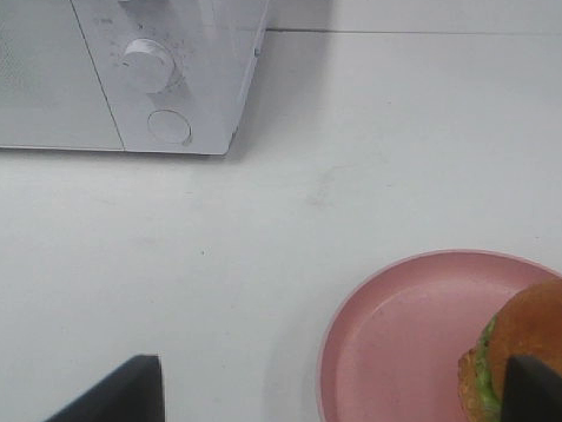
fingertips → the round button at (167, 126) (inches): 17
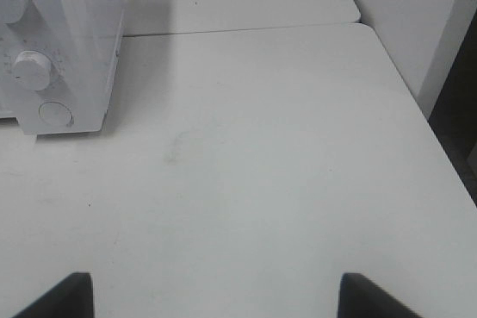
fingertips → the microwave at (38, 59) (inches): 15
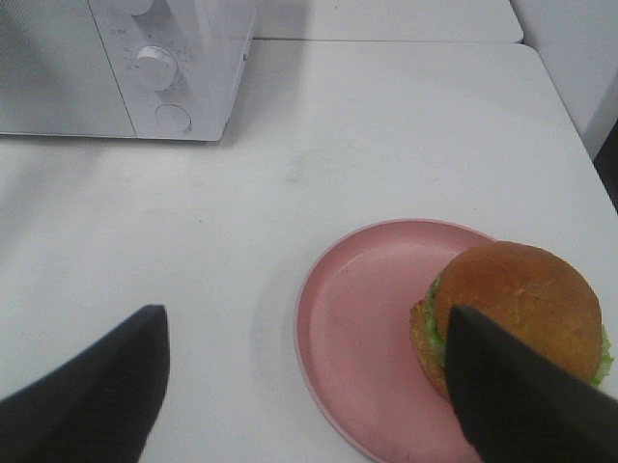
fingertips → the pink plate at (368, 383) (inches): 10
